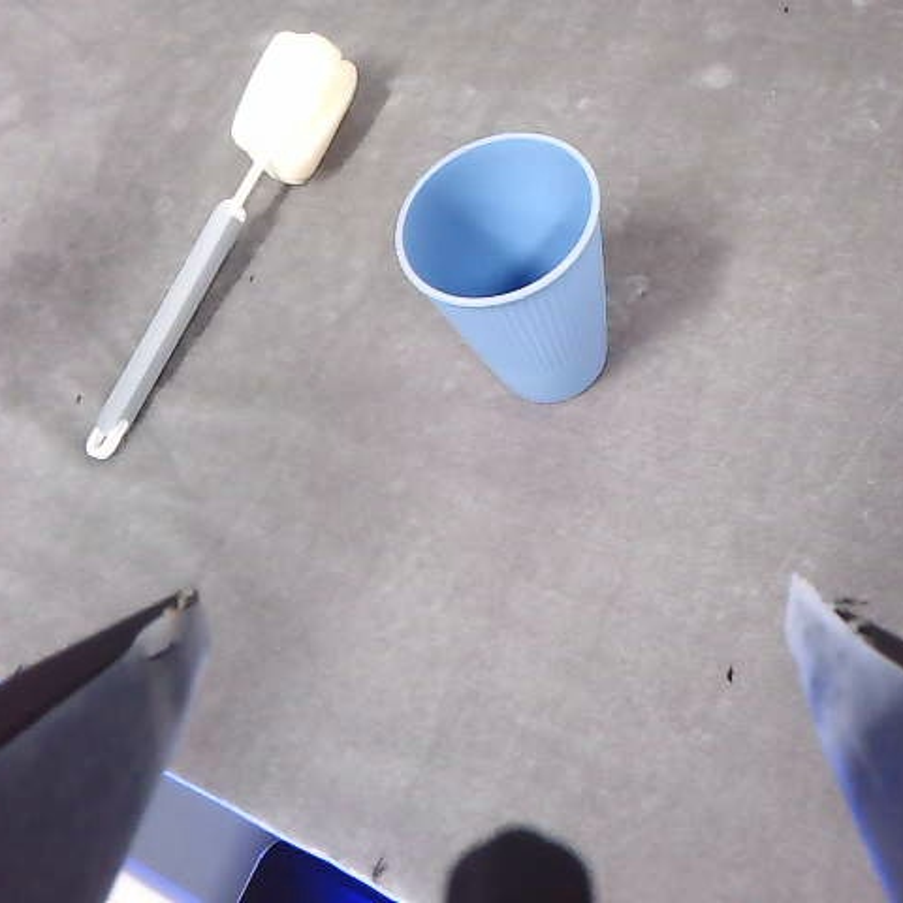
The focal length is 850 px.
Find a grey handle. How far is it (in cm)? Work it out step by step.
Location: (221, 230)
Opposite edges: (92, 457), (236, 203)
Span in pixels = √((236 - 92)² + (457 - 203)²) = 292 px
Real span ≈ 16.6 cm
Distance from the camera = focal length · real span / span in pixels = 850 · 16.6 / 292 = 48.3 cm
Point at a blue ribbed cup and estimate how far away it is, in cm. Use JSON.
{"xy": [497, 234], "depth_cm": 37.4}
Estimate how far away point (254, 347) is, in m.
0.473
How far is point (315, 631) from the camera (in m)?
0.394
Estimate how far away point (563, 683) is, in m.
0.356
